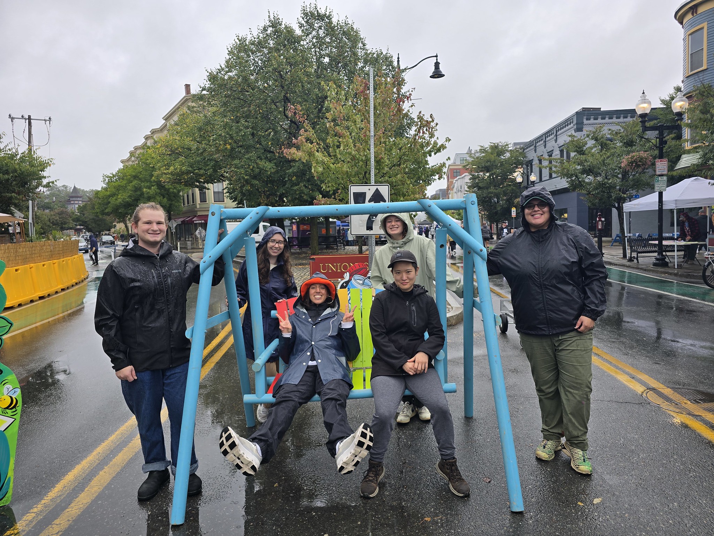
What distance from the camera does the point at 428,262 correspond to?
4488mm

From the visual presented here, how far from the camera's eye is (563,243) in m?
3.54

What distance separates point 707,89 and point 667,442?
43.1 ft

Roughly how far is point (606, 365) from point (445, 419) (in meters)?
3.70

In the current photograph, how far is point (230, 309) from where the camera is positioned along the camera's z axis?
409cm

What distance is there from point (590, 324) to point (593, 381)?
241 cm

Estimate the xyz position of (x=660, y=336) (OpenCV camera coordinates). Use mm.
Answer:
(4697, 1055, 7488)

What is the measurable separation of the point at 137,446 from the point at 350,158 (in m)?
9.54

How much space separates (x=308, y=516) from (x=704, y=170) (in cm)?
1727

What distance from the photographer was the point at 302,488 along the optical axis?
11.1ft

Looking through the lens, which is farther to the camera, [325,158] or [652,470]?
[325,158]

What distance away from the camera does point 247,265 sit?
166 inches

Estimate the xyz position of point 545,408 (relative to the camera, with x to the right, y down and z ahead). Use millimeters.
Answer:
(1453, 1079, 3730)

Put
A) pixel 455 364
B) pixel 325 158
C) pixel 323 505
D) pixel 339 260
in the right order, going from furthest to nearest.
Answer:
1. pixel 325 158
2. pixel 339 260
3. pixel 455 364
4. pixel 323 505

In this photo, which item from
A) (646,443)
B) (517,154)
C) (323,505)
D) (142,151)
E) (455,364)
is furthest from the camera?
(142,151)

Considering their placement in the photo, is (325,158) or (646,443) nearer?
(646,443)

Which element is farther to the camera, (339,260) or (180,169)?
(180,169)

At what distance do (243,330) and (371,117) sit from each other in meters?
5.84

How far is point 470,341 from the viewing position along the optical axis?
4.21 meters

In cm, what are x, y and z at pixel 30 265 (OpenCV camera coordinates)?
(-967, -7, 1434)

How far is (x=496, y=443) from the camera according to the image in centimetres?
397

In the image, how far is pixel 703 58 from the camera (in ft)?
79.9

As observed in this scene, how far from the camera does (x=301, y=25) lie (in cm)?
2280
